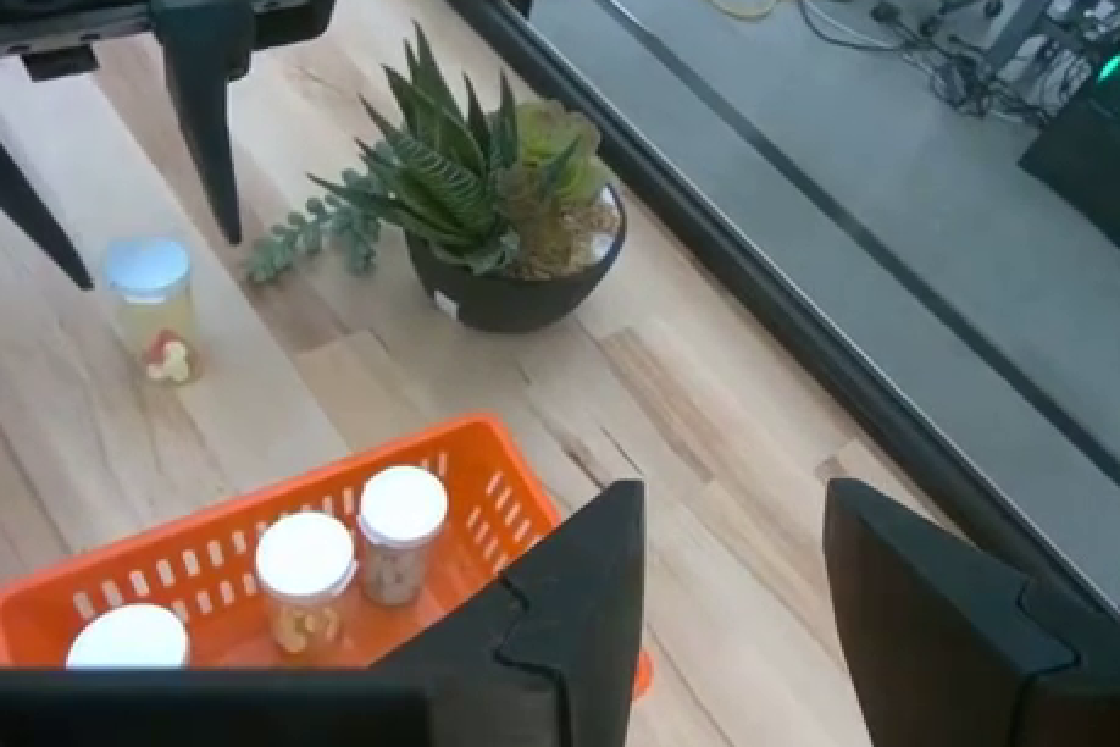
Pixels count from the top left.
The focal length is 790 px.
(1) how wide would u say the pill bottle located at x=401, y=516 is
Solution: 0.02 m
(2) Which is the far one, the dark pot or the basket?
Solution: the dark pot
(3) Which has more distance from the camera: the potted green plant or the pill bottle located at x=401, y=516?
Solution: the potted green plant
(4) Give me the direct distance from the potted green plant located at x=489, y=181 to the pill bottle located at x=401, y=516.
Solution: 0.13 m
